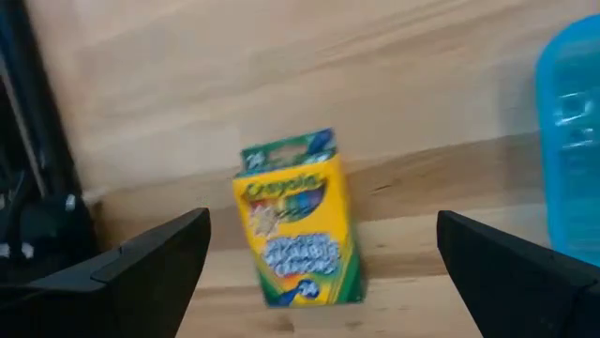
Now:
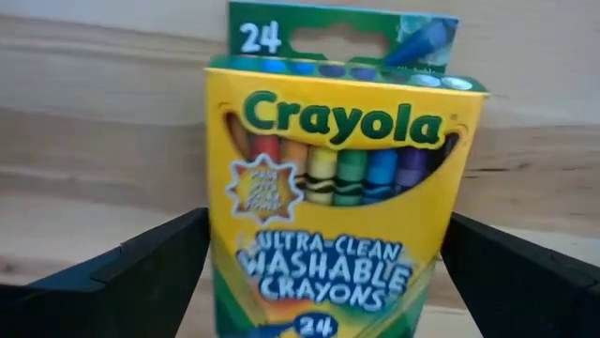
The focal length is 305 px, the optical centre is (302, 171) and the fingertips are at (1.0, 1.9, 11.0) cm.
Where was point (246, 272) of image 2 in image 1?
[267, 264]
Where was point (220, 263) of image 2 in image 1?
[256, 262]
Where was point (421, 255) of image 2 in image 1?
[339, 236]
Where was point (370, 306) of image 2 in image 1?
[325, 268]
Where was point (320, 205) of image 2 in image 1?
[285, 223]
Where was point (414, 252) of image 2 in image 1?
[335, 235]
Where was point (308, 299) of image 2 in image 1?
[298, 272]
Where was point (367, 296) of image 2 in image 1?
[323, 264]
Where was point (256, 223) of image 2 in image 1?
[264, 238]
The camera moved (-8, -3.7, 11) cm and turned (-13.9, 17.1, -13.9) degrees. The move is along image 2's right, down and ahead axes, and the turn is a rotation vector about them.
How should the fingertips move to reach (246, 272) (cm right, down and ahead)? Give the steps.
In image 1: (267, 264)
Lens distortion: small
Corrected for the turn = (267, 264) rotated by (13.9, -17.1, 13.9) degrees = (158, 169)
Parallax in y = 169 − 272 = -103 px
Pixels from centre = 169 − 171 = -2 px
Depth = (focal length × move down − pixels from centre × move ahead) / parallax = (305 × (-3.7) − (-2) × 11) / (-103) = (-1128.5 − (-22)) / (-103) = -1106.5 / (-103) = 10.7 cm
Right of the camera = (x − centre x) × depth / focal length = (246 − 302) × 10.7 / 305 = -2.0 cm
Down from the camera = (y − centre y) × depth / focal length = (272 − 171) × 10.7 / 305 = 3.5 cm
Offset = (right, down, depth) − fingertips = (-2.0, 3.5, 10.7) − (1.0, 1.9, 11.0) = (-3.0, 1.6, -0.3) cm
If I closed now, would that point be between the fingertips? maybe
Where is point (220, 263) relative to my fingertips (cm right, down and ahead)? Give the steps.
In image 1: (256, 262)
Lens distortion: small
Corrected for the turn = (256, 262) rotated by (13.9, -17.1, 13.9) degrees = (146, 165)
Parallax in y = 165 − 263 = -98 px
Pixels from centre = 165 − 171 = -6 px
Depth = (focal length × move down − pixels from centre × move ahead) / parallax = (305 × (-3.7) − (-6) × 11) / (-98) = (-1128.5 − (-66)) / (-98) = -1062.5 / (-98) = 10.8 cm
Right of the camera = (x − centre x) × depth / focal length = (220 − 302) × 10.8 / 305 = -2.9 cm
Down from the camera = (y − centre y) × depth / focal length = (263 − 171) × 10.8 / 305 = 3.3 cm
Offset = (right, down, depth) − fingertips = (-2.9, 3.3, 10.8) − (1.0, 1.9, 11.0) = (-3.9, 1.4, -0.2) cm
If I closed now, would that point be between the fingertips? maybe
